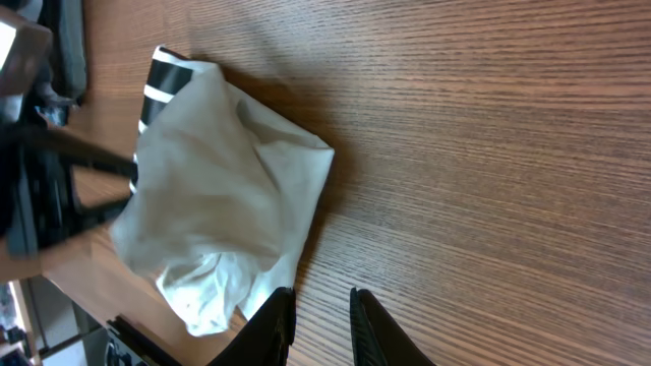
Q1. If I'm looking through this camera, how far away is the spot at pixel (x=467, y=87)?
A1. 17.4 centimeters.

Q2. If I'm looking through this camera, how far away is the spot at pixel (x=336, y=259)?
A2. 24.9 centimeters.

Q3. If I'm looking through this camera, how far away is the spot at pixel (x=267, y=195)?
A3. 22.9 centimeters.

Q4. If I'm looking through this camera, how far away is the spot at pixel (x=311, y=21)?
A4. 21.9 centimeters.

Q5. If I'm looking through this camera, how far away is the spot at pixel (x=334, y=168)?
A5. 23.3 centimeters.

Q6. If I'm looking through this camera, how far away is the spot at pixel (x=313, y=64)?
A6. 22.5 centimeters.

